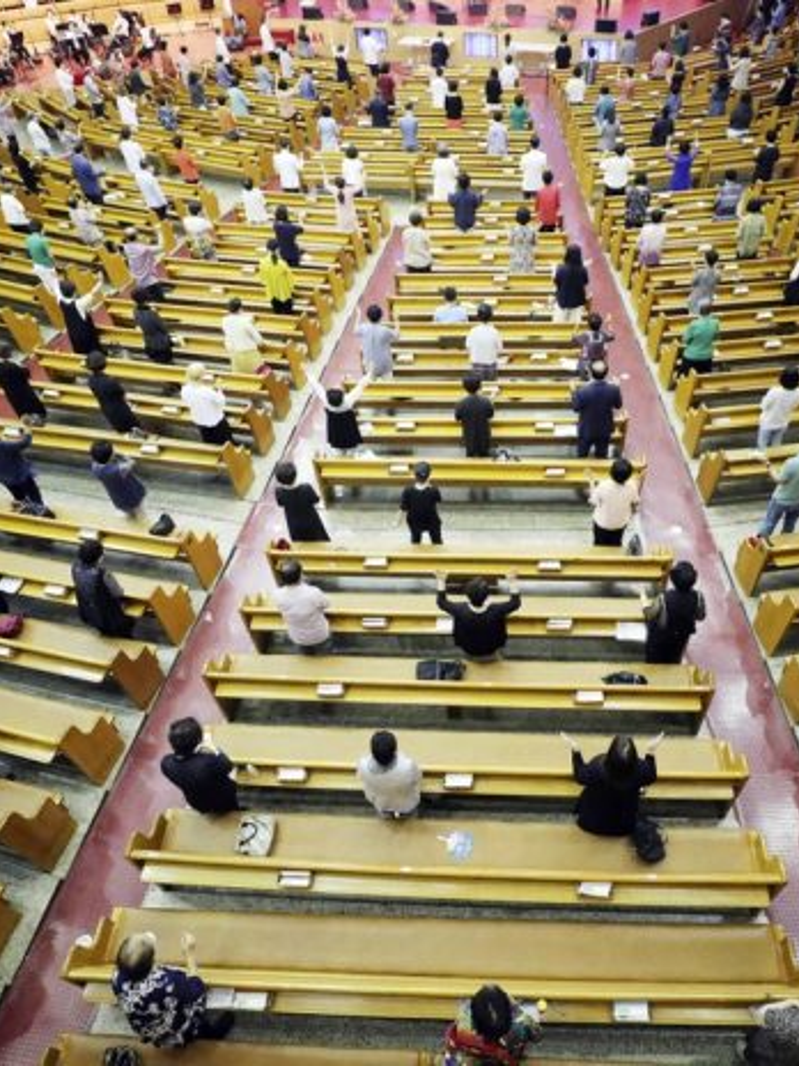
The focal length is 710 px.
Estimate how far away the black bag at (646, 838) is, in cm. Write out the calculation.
Edges: (648, 817), (648, 865)
Actual size ≈ 31.8 cm
Apparent size = 865 - 817 = 48 px
Depth = focal length × actual size / apparent size = 710 × 31.8 / 48 = 470.4 cm
